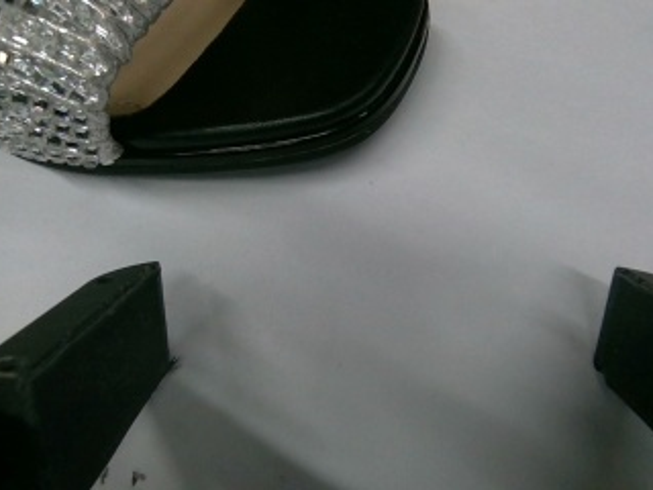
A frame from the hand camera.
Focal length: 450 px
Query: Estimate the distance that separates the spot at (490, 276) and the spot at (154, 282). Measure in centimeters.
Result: 7.9
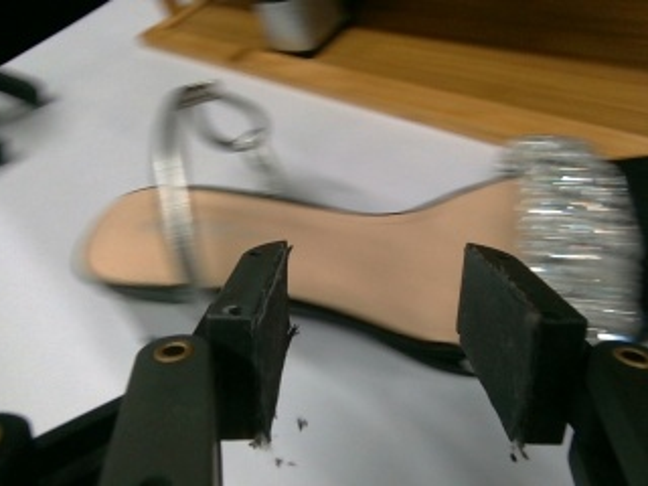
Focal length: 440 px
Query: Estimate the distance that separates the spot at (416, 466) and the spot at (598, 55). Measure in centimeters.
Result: 23.5
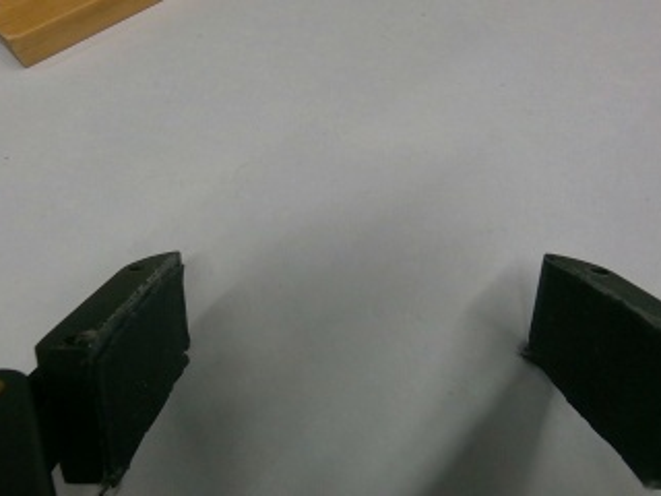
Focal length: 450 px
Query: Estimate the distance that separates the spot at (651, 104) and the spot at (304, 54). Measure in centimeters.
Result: 11.5
